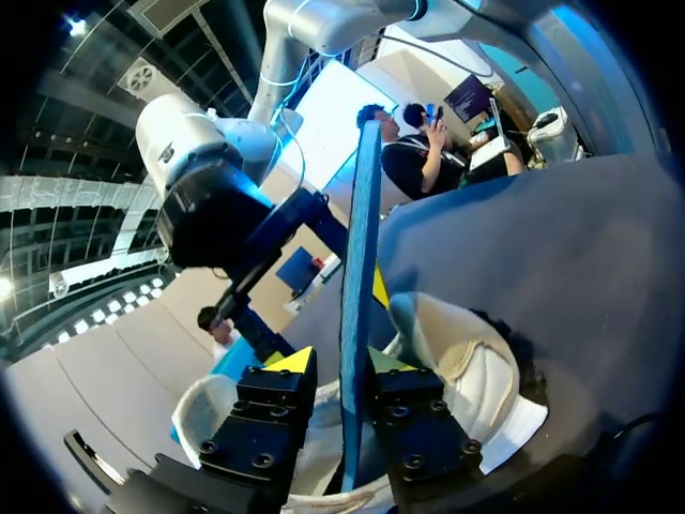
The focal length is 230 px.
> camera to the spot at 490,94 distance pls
1363 mm or so.
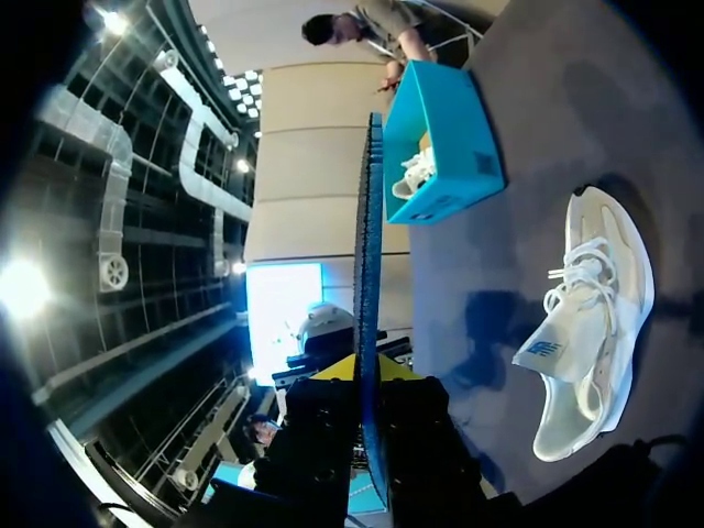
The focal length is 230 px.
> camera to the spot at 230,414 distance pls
5071 mm or so.
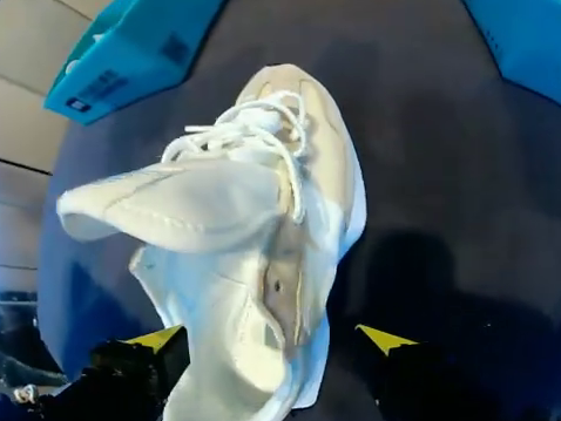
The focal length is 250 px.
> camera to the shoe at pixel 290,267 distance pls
99 mm or so.
